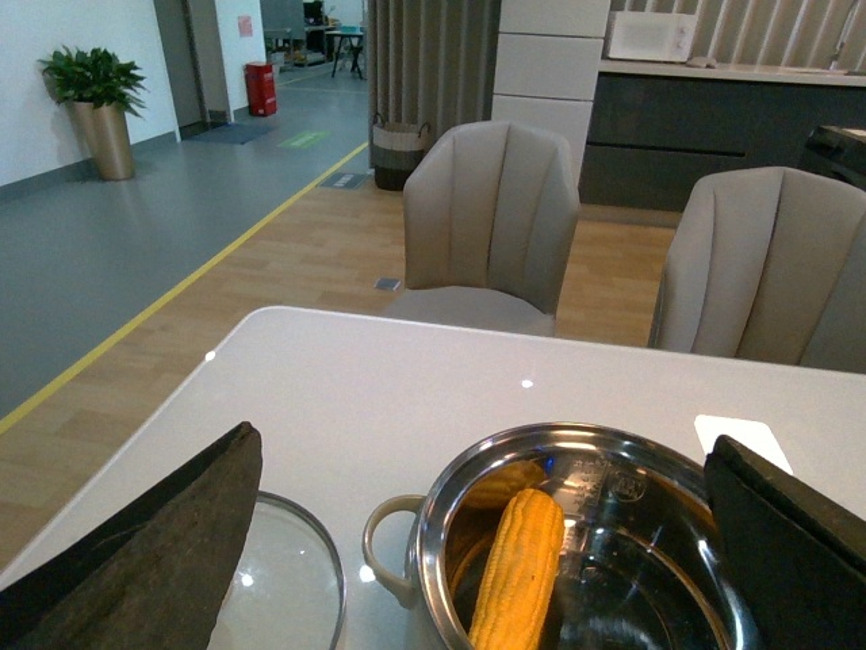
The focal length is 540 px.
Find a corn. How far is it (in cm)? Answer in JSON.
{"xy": [521, 568], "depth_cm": 35.8}
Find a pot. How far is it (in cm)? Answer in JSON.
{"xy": [642, 581], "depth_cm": 41.3}
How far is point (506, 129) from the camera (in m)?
1.491
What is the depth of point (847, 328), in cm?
110.1
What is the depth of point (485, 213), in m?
1.540
